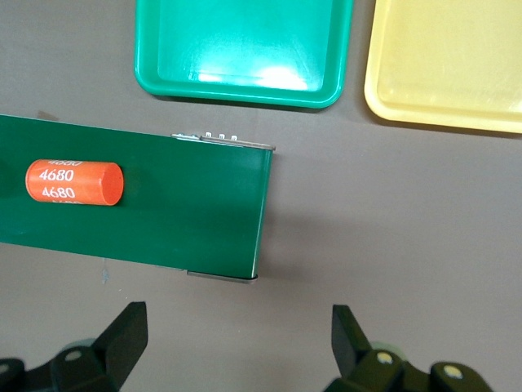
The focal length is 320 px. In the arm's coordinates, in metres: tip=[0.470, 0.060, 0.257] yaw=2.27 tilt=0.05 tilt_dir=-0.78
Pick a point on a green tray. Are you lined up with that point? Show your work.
Green tray: pixel (189, 211)
Going straight down, the gripper lands at: (260, 229)
Gap right in the image: about -0.079 m
Gap up in the image: about 0.021 m
Image right, in the arm's axes = (cos(yaw), sin(yaw)) = (cos(2.27), sin(2.27)) = (-0.644, 0.765)
Image up, in the arm's axes = (-sin(yaw), cos(yaw)) = (-0.765, -0.644)
Move = gap right * image right + gap up * image up = -0.079 * (-0.644, 0.765) + 0.021 * (-0.765, -0.644) = (0.035, -0.074) m
New position = tip + move = (0.470, 0.060) + (0.035, -0.074) = (0.505, -0.014) m
Length of the move = sqrt(0.035^2 + (-0.074)^2) = 0.082 m
Lined up (within 0.02 m)? 0.082 >= 0.02, so no
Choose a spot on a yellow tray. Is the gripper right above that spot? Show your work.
Yellow tray: pixel (444, 59)
Going straight down, the gripper lands at: (260, 229)
Gap right in the image: about 0.225 m
Gap up in the image: about 0.198 m
Image right, in the arm's axes = (cos(yaw), sin(yaw)) = (cos(2.27), sin(2.27)) = (-0.644, 0.765)
Image up, in the arm's axes = (-sin(yaw), cos(yaw)) = (-0.765, -0.644)
Move = gap right * image right + gap up * image up = 0.225 * (-0.644, 0.765) + 0.198 * (-0.765, -0.644) = (-0.296, 0.045) m
New position = tip + move = (0.470, 0.060) + (-0.296, 0.045) = (0.174, 0.105) m
Length of the move = sqrt((-0.296)^2 + 0.045^2) = 0.299 m
Lined up (within 0.02 m)? 0.299 >= 0.02, so no
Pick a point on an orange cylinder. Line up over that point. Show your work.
Orange cylinder: pixel (53, 181)
Going straight down, the gripper lands at: (260, 229)
Gap right in the image: about -0.208 m
Gap up in the image: about 0.059 m
Image right, in the arm's axes = (cos(yaw), sin(yaw)) = (cos(2.27), sin(2.27)) = (-0.644, 0.765)
Image up, in the arm's axes = (-sin(yaw), cos(yaw)) = (-0.765, -0.644)
Move = gap right * image right + gap up * image up = -0.208 * (-0.644, 0.765) + 0.059 * (-0.765, -0.644) = (0.089, -0.197) m
New position = tip + move = (0.470, 0.060) + (0.089, -0.197) = (0.559, -0.137) m
Length of the move = sqrt(0.089^2 + (-0.197)^2) = 0.216 m
Already lined up (within 0.02 m)? 0.216 >= 0.02, so no
